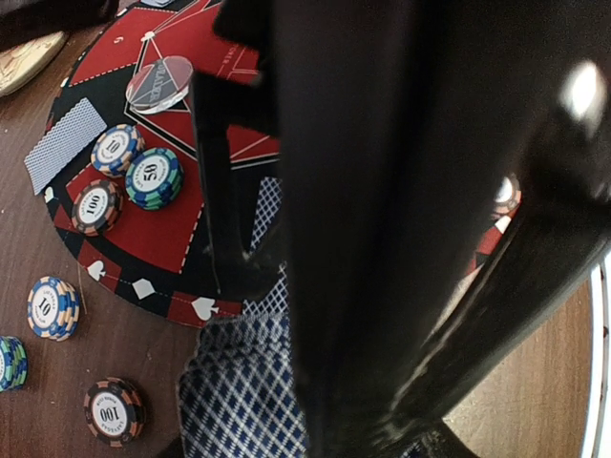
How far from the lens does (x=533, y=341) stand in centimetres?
15.6

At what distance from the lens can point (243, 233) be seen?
181 mm

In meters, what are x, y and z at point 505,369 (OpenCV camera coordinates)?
(0.110, 0.076, 0.152)

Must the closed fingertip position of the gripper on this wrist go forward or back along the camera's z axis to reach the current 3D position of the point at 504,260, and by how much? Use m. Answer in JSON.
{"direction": "back", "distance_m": 0.047}

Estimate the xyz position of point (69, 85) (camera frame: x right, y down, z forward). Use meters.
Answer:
(-0.257, -0.161, 0.244)

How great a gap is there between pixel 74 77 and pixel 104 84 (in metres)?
0.06

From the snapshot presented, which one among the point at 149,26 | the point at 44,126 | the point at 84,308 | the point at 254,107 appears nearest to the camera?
the point at 254,107

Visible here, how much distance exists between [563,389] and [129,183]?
12.15 inches

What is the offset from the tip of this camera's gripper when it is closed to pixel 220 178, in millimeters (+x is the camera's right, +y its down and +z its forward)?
(-32, -72, 7)

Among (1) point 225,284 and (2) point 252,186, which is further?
(2) point 252,186

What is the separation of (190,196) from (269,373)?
0.15 m

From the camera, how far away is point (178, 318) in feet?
0.55

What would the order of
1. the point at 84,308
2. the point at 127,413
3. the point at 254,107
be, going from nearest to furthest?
the point at 254,107 → the point at 127,413 → the point at 84,308

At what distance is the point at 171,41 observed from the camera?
25.1 centimetres

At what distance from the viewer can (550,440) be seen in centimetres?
13.4

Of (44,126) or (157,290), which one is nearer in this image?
(157,290)

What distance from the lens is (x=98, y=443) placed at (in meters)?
0.14

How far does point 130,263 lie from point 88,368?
0.247 ft

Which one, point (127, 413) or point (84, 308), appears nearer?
point (127, 413)

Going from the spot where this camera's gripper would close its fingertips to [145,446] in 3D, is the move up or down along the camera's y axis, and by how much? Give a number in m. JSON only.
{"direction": "down", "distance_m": 0.068}

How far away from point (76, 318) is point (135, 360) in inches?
2.01

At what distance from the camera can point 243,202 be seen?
18.8 centimetres

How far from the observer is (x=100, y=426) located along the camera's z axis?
0.449ft

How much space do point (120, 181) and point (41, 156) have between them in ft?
0.37

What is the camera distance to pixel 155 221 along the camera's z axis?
186 mm

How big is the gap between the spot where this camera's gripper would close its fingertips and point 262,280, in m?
0.05

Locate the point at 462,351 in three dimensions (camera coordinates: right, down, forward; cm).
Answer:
(2.4, 1.8, 4.7)
